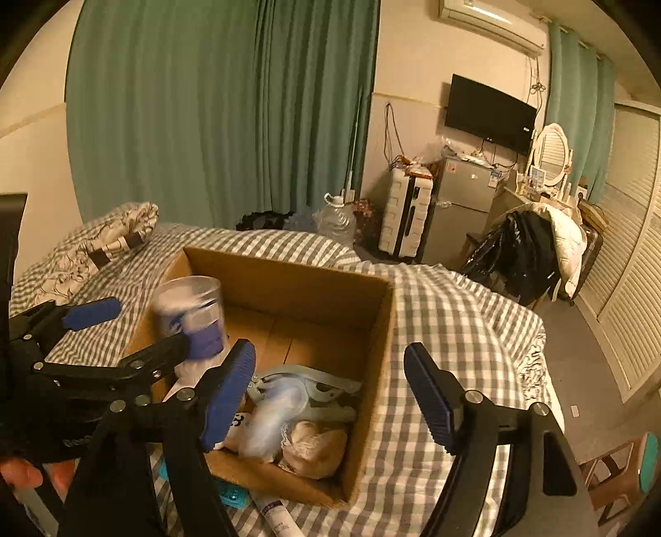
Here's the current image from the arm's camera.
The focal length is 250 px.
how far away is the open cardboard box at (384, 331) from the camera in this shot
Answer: 200 mm
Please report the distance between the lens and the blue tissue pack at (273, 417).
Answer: 199 mm
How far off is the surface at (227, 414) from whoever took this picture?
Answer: 78 mm
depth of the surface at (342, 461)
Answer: 179 mm
